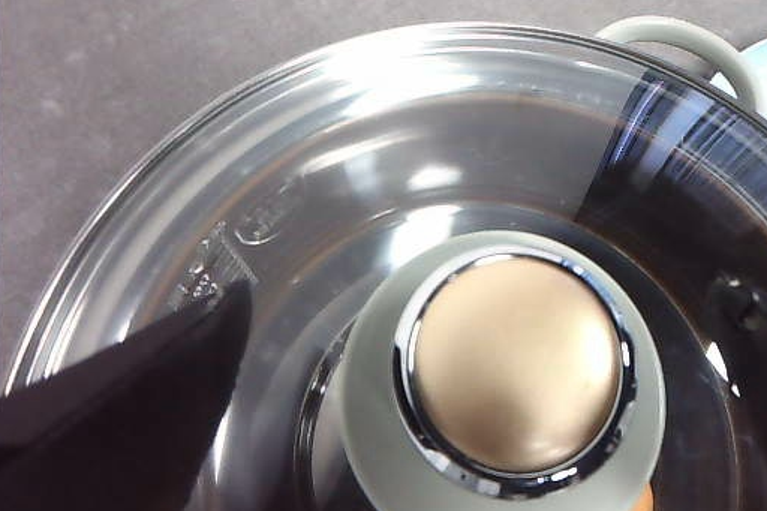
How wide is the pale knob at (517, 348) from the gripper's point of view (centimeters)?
3.9 centimeters.

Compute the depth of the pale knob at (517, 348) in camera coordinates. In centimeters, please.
13.0 centimeters.

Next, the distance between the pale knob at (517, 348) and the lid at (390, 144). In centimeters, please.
11.7 centimeters.

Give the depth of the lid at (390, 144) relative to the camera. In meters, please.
0.232 meters.

